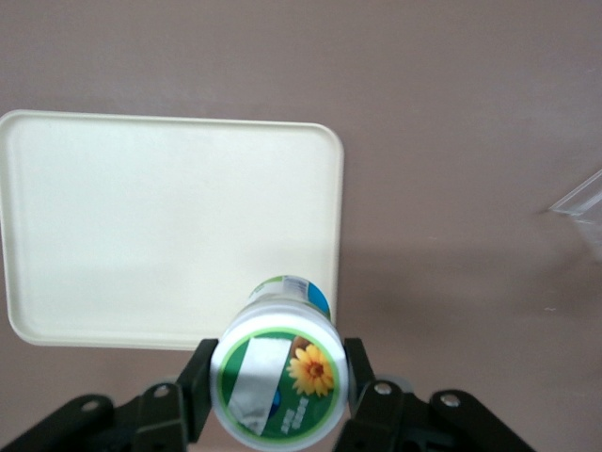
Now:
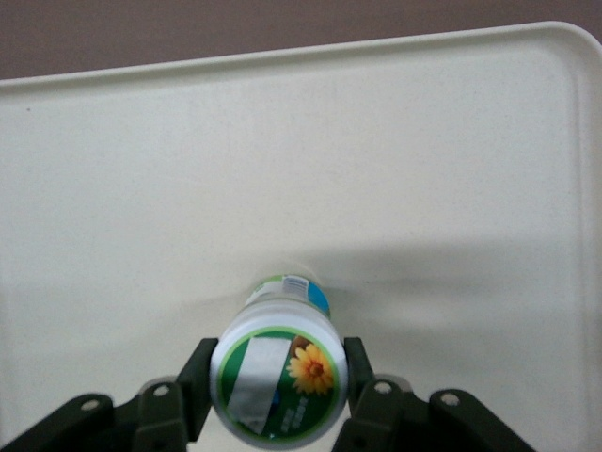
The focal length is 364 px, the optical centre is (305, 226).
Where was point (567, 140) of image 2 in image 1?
[326, 181]
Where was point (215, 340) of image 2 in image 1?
on the gripper
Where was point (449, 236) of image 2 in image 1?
[261, 222]
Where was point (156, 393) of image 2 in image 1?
on the gripper
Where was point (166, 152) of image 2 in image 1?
[119, 158]
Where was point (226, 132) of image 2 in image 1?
[151, 152]
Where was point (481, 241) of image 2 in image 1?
[277, 226]
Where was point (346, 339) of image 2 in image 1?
on the gripper
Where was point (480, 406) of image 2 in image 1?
on the gripper
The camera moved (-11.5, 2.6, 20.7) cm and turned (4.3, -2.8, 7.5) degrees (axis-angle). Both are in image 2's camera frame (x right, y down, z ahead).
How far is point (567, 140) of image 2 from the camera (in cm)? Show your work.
Match in image 1: (326, 181)
Lens distortion: small
Without the rotation = (326, 181) rotated by (-4.3, 2.8, -7.5) degrees = (339, 205)
Parallax in x = 339 − 567 = -228 px
Pixels from centre = 339 − 305 = 34 px
Depth = (focal length × move right − pixels from centre × move ahead) ÷ parallax = (364 × (-11.5) − 34 × 20.7) ÷ (-228) = (-4186 − 703.8) ÷ (-228) = -4889.8 ÷ (-228) = 21.4 cm
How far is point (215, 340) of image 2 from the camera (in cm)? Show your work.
Match in image 1: it moves with the camera, so can't triangulate
Estimated depth ≈ 14.1 cm
